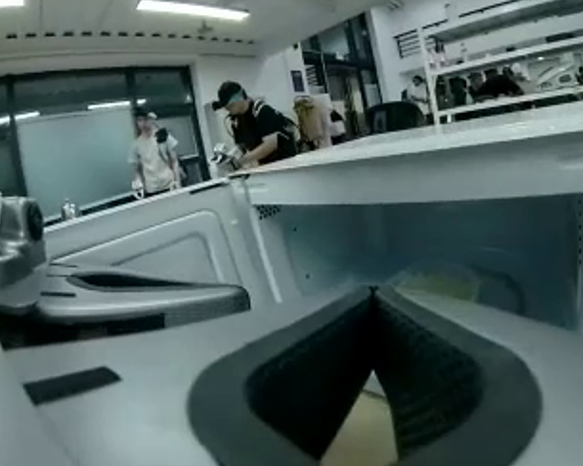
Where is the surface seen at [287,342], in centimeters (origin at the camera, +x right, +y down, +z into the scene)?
(-0.2, 2.9, 8.1)

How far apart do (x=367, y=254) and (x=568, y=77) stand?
2.79m

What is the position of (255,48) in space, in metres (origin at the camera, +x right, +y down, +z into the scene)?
(-0.748, -2.922, 4.202)

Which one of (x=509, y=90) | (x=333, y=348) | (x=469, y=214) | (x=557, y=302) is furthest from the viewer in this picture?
(x=509, y=90)

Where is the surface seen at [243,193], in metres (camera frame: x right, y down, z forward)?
(-0.049, -0.038, 0.303)

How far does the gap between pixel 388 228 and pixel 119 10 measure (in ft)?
12.60

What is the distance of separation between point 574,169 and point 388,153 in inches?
4.24

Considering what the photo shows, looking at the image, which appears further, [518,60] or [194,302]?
[518,60]

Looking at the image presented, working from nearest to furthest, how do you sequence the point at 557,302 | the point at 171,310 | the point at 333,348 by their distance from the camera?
the point at 333,348
the point at 171,310
the point at 557,302

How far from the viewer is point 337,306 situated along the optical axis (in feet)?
0.34

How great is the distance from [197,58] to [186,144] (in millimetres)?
1281

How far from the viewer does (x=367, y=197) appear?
196mm

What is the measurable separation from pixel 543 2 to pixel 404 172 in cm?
283.7

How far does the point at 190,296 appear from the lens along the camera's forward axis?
148 mm

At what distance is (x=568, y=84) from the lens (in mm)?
1513

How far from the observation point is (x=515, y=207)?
0.33 m

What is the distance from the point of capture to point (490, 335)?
0.217 feet

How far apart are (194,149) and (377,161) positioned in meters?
4.62

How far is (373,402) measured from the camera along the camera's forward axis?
305 millimetres

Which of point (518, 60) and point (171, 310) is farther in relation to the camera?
point (518, 60)

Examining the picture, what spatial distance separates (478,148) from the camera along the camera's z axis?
0.13m

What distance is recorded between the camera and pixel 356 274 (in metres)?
0.44

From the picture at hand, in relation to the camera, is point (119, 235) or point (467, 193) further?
point (119, 235)
